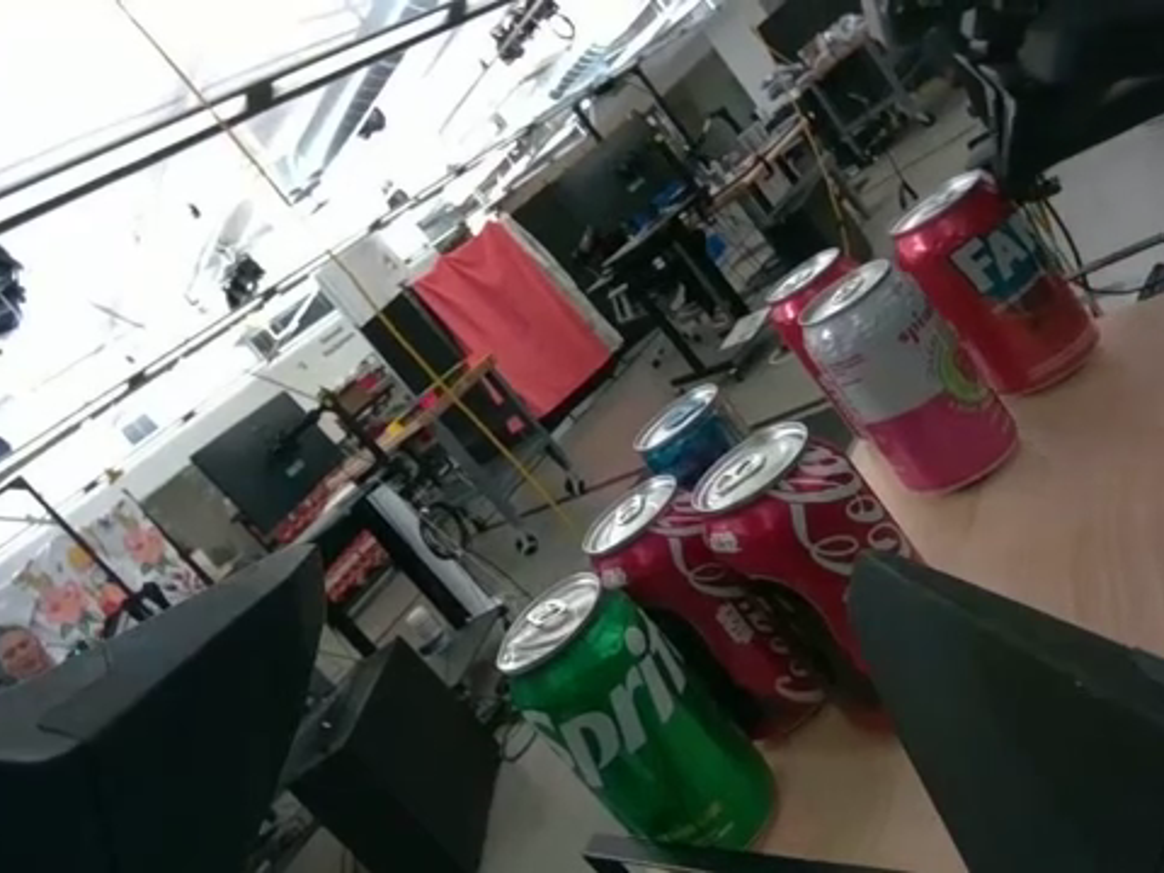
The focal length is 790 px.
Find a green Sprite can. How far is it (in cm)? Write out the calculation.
Location: (665, 760)
Edge pixels: (583, 777), (691, 679)
Size in pixels = sqrt((691 - 583)^2 + (777 - 679)^2) = 146 px
Real size: about 5.7 cm
Depth = focal length * real size / size in pixels = 790 * 5.7 / 146 = 30.8 cm
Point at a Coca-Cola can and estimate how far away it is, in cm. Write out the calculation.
Location: (643, 544)
Edge pixels: (618, 499), (787, 733)
Size in pixels = sqrt((787 - 618)^2 + (733 - 499)^2) = 289 px
Real size: about 12.9 cm
Depth = focal length * real size / size in pixels = 790 * 12.9 / 289 = 35.3 cm
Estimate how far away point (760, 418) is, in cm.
351.5
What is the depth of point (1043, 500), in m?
0.370
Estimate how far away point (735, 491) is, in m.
0.302
